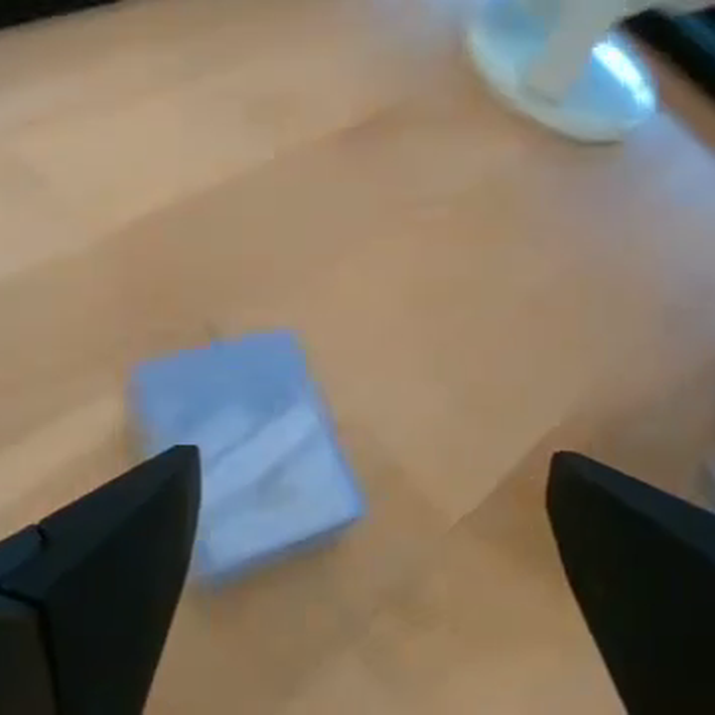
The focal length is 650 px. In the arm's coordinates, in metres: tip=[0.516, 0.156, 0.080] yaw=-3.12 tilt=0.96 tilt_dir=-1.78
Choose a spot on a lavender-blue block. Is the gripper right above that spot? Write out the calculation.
Lavender-blue block: pixel (249, 451)
Spot straight below the gripper: (289, 558)
Error right in the picture ≈ -0.013 m
Error up in the picture ≈ 0.023 m
Picture right, in the arm's axes = (cos(yaw), sin(yaw)) = (cos(-3.12), sin(-3.12)) = (-1.000, -0.022)
Picture up, in the arm's axes = (-sin(yaw), cos(yaw)) = (0.022, -1.000)
Move = error right · picture right + error up · picture up = -0.013 · (-1.000, -0.022) + 0.023 · (0.022, -1.000) = (0.014, -0.023) m
Target = tip + move = (0.516, 0.156) + (0.014, -0.023) = (0.530, 0.133) m
Length of the move = √(0.014² + (-0.023)²) = 0.027 m
Lined up (within 0.02 m)? 0.027 ≥ 0.02, so no
